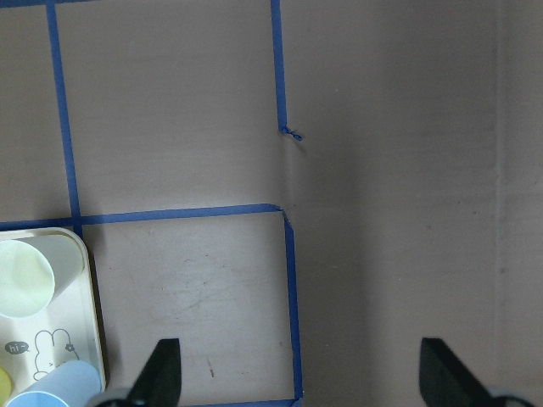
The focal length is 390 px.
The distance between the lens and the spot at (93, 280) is 18.0 inches.
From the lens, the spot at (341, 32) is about 16.6 inches away.
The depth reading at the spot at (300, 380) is 18.6 inches.
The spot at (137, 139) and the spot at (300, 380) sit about 13.3 inches from each other.
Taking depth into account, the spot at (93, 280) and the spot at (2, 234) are 4.5 inches apart.
